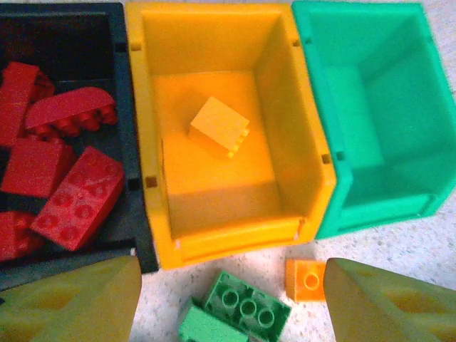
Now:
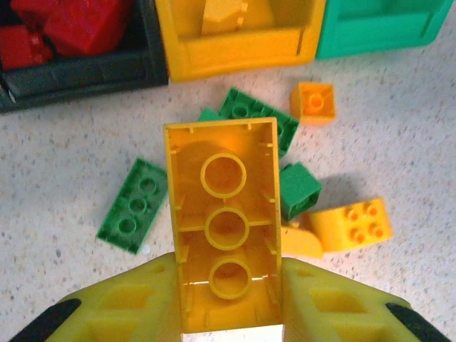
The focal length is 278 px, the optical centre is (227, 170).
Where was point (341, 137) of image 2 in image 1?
hidden
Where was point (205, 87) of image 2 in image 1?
hidden
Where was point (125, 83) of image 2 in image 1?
hidden
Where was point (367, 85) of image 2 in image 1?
[365, 246]
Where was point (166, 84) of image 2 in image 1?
[156, 269]
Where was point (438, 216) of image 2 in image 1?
out of view
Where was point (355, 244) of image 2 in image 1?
out of view
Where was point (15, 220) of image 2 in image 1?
out of view
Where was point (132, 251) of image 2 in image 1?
out of view
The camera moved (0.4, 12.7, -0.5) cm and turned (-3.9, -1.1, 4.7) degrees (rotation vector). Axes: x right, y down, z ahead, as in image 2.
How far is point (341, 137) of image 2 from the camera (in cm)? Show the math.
In image 1: hidden, so can't triangulate
Depth by eye ≈ 25.6 cm
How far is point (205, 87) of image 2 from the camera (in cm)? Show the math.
In image 1: hidden, so can't triangulate
Depth by eye ≈ 24.3 cm
